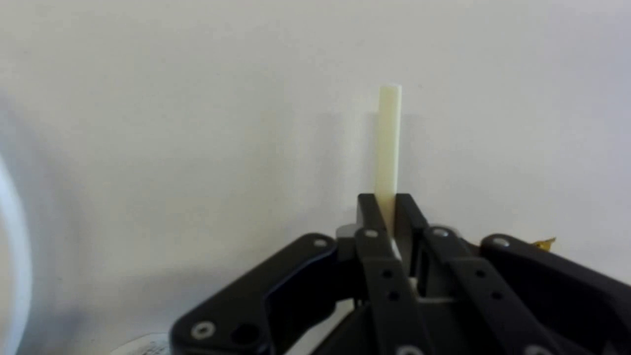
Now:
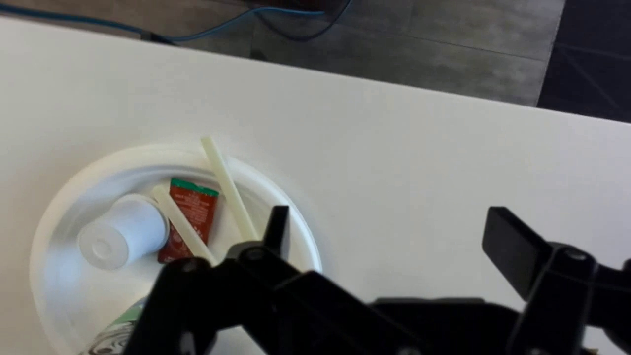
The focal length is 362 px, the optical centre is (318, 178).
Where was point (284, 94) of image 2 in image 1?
out of view
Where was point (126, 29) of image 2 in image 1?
out of view
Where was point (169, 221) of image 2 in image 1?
out of view
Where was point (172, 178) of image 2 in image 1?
out of view
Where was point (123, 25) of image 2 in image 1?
out of view
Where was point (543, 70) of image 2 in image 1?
out of view
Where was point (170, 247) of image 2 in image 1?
out of view
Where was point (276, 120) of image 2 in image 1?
out of view
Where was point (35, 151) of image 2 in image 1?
out of view
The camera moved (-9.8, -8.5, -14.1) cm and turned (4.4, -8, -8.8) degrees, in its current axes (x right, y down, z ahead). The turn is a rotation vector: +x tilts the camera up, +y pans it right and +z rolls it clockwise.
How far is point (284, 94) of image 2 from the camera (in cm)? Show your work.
Same point in image 1: out of view, so can't triangulate
Estimated depth ~ 27.8 cm
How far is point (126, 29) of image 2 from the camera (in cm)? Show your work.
Same point in image 1: out of view, so can't triangulate
Estimated depth ~ 109.1 cm
